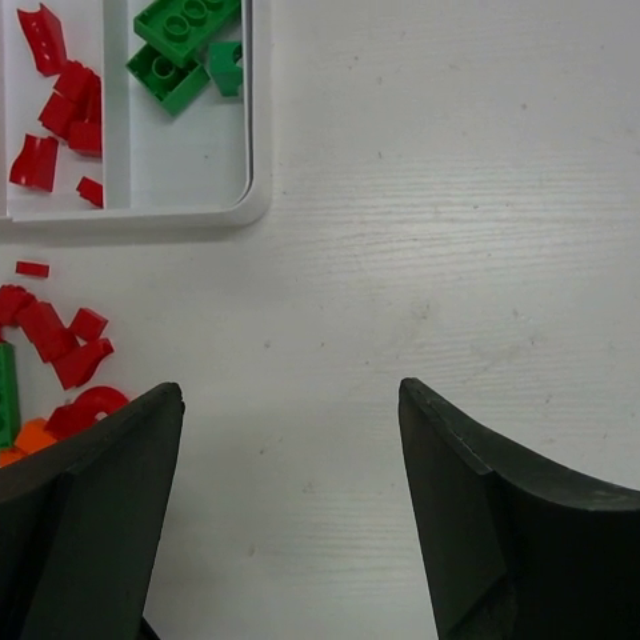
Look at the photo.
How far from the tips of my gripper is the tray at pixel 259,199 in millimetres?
165 millimetres.

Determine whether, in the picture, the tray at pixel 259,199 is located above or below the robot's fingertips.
Above.

